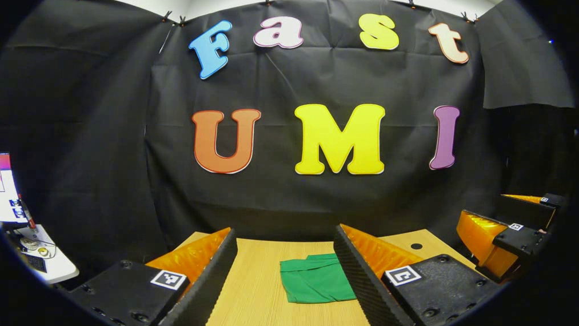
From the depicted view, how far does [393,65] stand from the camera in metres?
0.473

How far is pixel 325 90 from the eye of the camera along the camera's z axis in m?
0.522

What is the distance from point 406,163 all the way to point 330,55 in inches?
19.20

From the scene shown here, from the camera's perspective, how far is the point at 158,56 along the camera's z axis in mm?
548

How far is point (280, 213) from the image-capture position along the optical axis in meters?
0.593

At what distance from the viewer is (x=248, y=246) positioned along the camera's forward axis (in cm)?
54.6

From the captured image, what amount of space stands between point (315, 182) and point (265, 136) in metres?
0.224

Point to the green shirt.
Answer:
(316, 279)

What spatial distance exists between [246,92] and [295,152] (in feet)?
0.907

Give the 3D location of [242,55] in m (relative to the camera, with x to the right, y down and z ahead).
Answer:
(-0.167, -0.425, 0.523)

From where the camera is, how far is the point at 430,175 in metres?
0.515

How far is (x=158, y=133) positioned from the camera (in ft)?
1.917

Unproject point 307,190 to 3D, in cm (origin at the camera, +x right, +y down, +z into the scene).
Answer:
(5.6, 10.1, 57.4)

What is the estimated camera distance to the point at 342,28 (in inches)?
18.58

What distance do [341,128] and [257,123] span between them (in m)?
0.263
